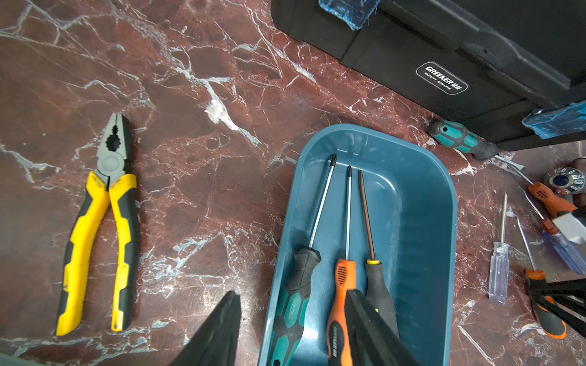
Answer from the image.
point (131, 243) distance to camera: 178 mm.
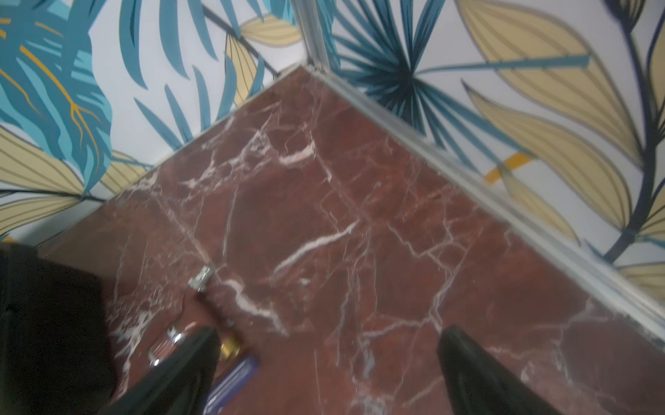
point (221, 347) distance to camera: 260 mm.
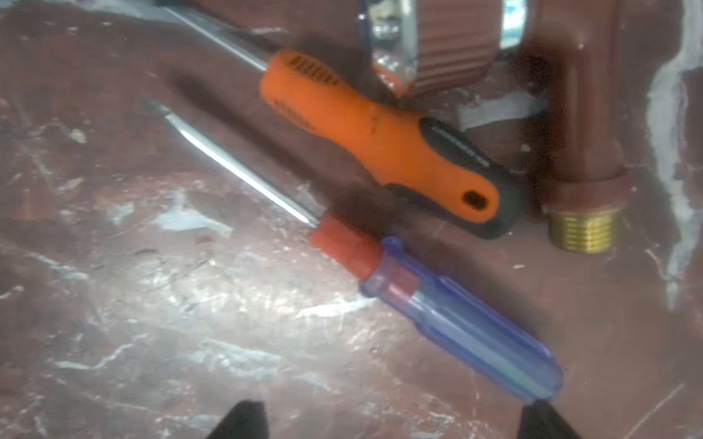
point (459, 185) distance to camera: 106 mm.
